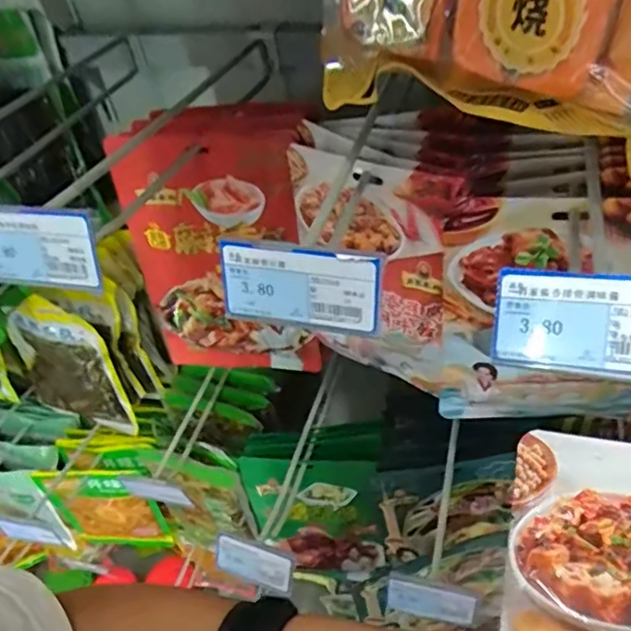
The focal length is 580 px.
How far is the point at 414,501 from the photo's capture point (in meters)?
0.66

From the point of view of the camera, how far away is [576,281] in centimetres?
23.3

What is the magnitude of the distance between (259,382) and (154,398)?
169mm

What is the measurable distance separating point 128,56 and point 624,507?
625 millimetres

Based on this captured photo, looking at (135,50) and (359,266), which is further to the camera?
(135,50)

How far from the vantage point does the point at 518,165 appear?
37.9cm

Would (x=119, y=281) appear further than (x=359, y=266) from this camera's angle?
Yes

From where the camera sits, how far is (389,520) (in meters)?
0.68

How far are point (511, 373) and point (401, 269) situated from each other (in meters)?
0.12

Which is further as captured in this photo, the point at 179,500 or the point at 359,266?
the point at 179,500

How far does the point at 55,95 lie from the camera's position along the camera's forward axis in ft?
2.01

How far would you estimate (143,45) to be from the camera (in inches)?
24.84

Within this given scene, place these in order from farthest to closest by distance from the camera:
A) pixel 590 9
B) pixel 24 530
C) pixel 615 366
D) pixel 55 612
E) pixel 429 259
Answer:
pixel 24 530, pixel 429 259, pixel 55 612, pixel 615 366, pixel 590 9

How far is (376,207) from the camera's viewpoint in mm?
407

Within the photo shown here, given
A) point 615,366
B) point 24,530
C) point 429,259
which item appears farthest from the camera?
point 24,530

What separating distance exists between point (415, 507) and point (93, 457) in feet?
1.53

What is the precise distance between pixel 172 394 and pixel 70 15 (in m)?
0.49

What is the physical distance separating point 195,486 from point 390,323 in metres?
0.41

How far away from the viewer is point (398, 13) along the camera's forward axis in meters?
0.25

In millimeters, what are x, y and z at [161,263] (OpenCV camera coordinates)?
(-142, -48, 540)

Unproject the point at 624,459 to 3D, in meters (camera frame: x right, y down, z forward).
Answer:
(0.142, 0.066, 0.256)

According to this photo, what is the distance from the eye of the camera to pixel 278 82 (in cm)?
59.5

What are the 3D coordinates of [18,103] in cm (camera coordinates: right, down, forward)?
(-25.1, -17.9, 50.6)
